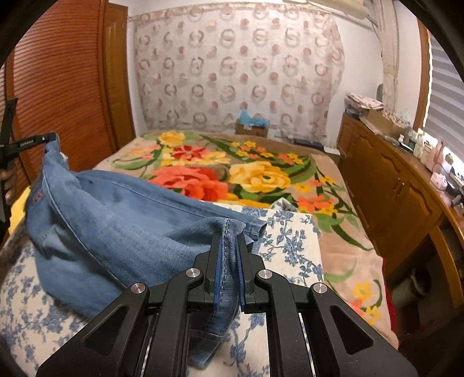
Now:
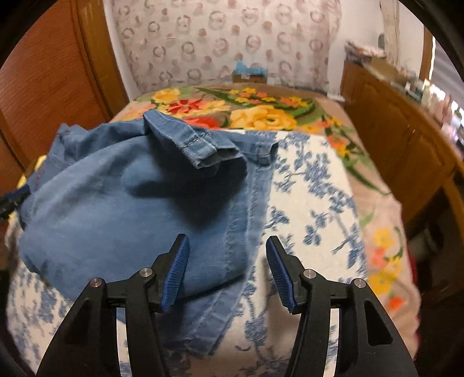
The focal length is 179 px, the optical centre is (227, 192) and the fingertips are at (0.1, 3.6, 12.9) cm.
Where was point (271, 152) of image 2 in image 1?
[260, 231]
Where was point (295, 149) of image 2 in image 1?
[280, 226]
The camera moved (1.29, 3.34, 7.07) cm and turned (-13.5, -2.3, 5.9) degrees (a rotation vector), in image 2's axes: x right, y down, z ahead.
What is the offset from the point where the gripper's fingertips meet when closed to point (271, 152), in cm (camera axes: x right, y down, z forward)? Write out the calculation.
In image 1: (260, 231)
Lens distortion: small
Corrected for the turn = (260, 231) rotated by (13.5, 2.3, -5.9) degrees = (268, 185)
Parallax in y = 185 - 152 = 33 px
Pixels from centre = 185 - 192 = -7 px
Depth = (focal length · move down - pixels from centre · move ahead) / parallax = (179 · 3.34 - (-7) · 7.07) / 33 = (597.86 - (-49.49)) / 33 = 647.35 / 33 = 19.6 cm
Right of the camera ≈ 5.1 cm
Down from the camera ≈ -4.5 cm
From the fingertips = (right, down, depth) - fingertips = (5.1, -4.5, 19.6) - (0.1, 3.6, 12.9) = (5.0, -8.1, 6.7) cm
Is that point where the fingertips would close? no
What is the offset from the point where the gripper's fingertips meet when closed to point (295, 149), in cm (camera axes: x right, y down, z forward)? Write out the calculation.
In image 1: (280, 226)
Lens distortion: too large to triangulate
Depth by eye ≈ 21.3 cm
Right of the camera ≈ 8.8 cm
Down from the camera ≈ -5.5 cm
From the fingertips = (right, down, depth) - fingertips = (8.8, -5.5, 21.3) - (0.1, 3.6, 12.9) = (8.7, -9.1, 8.4) cm
Is that point where the fingertips would close? no
